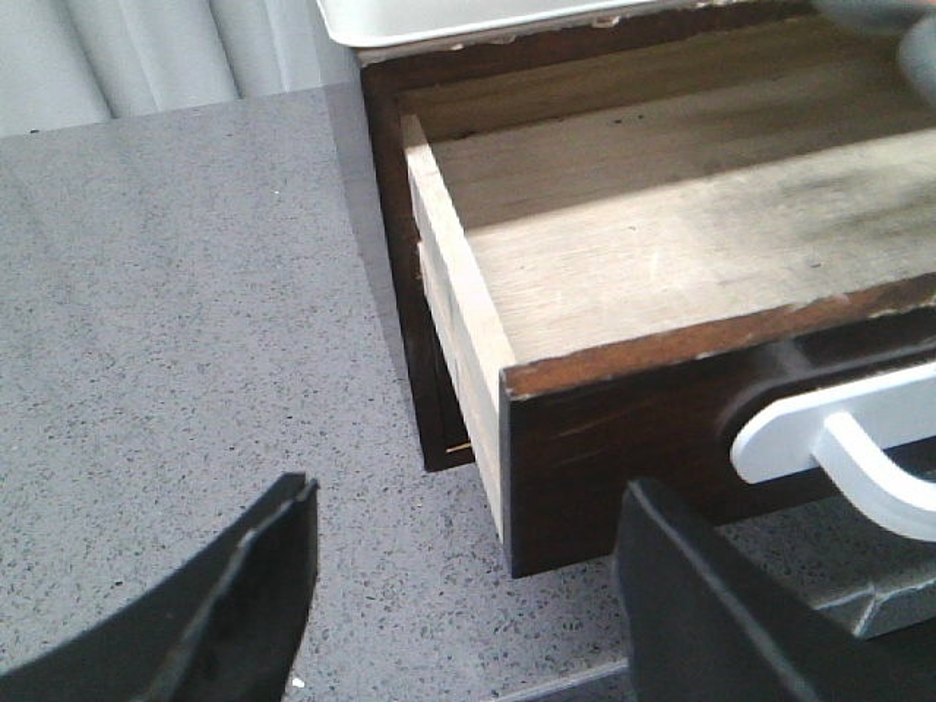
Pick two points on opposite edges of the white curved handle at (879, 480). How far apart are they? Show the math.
Physical size ≈ 1.4 cm
Opposite edges: (857, 507), (894, 462)
Apparent size = √((894 - 857)² + (507 - 462)²) = 58 px
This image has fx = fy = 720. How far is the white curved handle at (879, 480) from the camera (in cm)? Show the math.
Distance from the camera = focal length × physical size / apparent size = 720 × 1.4 / 58 = 17.4 cm
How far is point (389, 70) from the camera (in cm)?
23.6
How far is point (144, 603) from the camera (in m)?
0.07
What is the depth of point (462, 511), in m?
0.35
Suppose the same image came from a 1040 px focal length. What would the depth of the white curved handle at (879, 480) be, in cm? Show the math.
Distance from the camera = focal length × physical size / apparent size = 1040 × 1.4 / 58 = 25.1 cm
